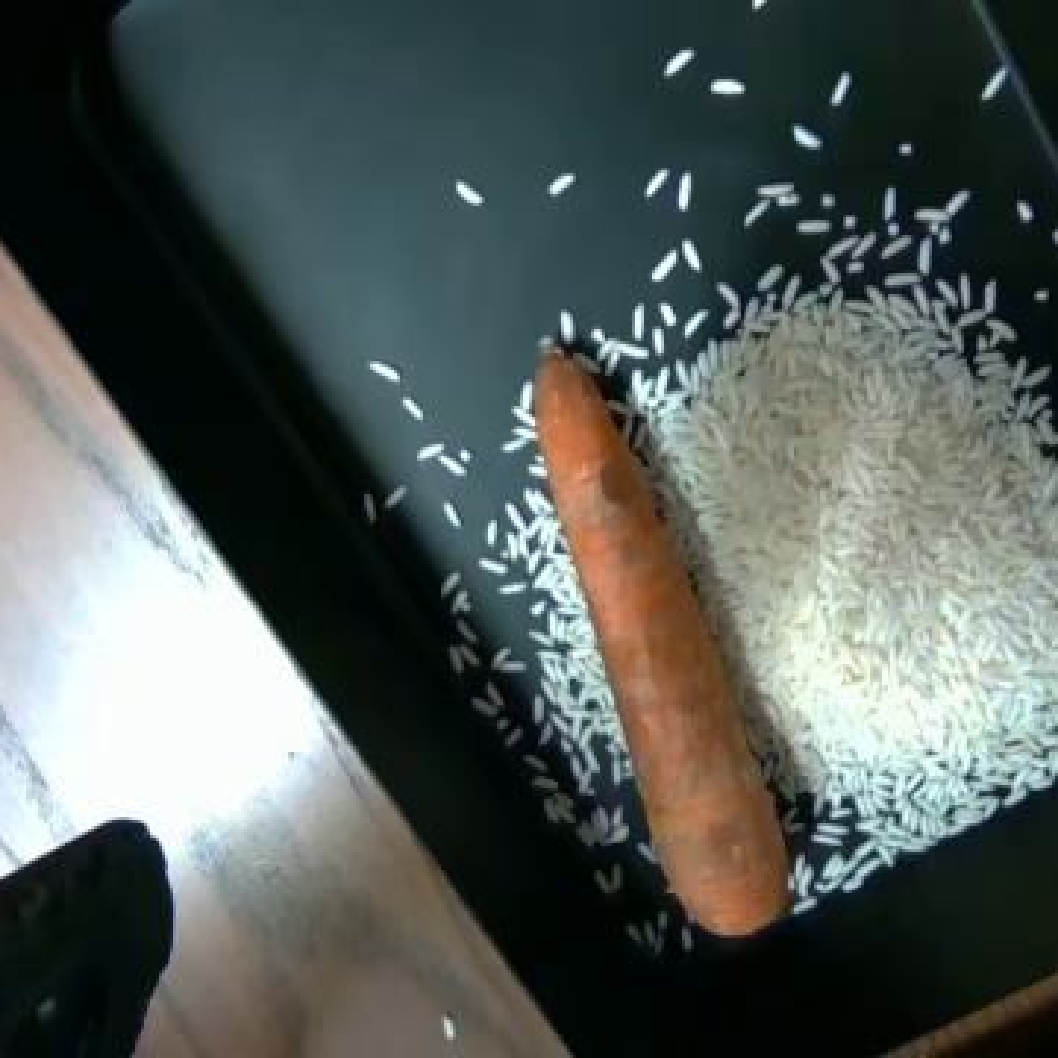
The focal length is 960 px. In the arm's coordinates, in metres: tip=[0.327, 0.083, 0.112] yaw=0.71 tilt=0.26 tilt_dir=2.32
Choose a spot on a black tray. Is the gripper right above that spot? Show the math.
Black tray: pixel (119, 133)
Spot straight below the gripper: (613, 598)
Error right in the picture ≈ -0.105 m
Error up in the picture ≈ 0.093 m
Picture right, in the arm's axes = (cos(yaw), sin(yaw)) = (cos(0.71), sin(0.71)) = (0.758, 0.652)
Picture up, in the arm's axes = (-sin(yaw), cos(yaw)) = (-0.652, 0.758)
Move = error right × picture right + error up × picture up = -0.105 × (0.758, 0.652) + 0.093 × (-0.652, 0.758) = (-0.140, 0.002) m
New position = tip + move = (0.327, 0.083) + (-0.140, 0.002) = (0.187, 0.085) m
Distance to move = √((-0.140)² + 0.002²) = 0.140 m
Lined up (within 0.02 m)? 0.140 ≥ 0.02, so no
